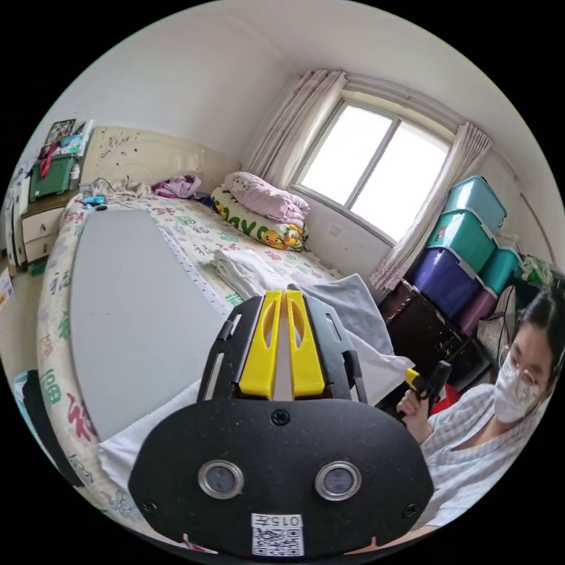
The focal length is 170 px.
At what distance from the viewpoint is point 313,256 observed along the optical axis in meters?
1.874

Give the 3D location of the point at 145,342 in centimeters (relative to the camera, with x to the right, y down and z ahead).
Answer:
(-37.0, 14.3, 33.3)

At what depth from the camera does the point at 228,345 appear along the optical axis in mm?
78

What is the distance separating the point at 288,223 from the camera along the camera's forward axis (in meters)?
1.433

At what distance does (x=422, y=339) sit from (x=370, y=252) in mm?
1063

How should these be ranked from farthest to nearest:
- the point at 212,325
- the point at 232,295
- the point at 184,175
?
the point at 184,175, the point at 232,295, the point at 212,325

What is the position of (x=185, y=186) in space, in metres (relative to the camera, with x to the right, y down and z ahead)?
(-1.116, -1.155, 1.458)

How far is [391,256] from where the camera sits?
143.1 centimetres

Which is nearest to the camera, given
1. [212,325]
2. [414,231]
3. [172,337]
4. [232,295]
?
[172,337]

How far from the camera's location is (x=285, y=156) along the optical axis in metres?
1.691

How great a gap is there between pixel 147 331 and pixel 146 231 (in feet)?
2.347

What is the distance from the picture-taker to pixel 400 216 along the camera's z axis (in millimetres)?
1509

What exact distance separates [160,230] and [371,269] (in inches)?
76.63

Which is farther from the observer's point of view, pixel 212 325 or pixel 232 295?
pixel 232 295

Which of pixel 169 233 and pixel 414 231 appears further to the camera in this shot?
pixel 414 231

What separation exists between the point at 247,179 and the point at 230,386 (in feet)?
5.969

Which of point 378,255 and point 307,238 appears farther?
point 307,238

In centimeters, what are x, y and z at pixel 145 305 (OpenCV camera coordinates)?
(-44.4, 5.5, 41.6)

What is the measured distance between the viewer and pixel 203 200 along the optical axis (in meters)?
1.665

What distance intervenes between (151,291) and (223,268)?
0.360 meters

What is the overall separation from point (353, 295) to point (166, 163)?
2.299 meters

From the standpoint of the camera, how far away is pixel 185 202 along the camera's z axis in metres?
1.449

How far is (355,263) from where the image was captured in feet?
5.756
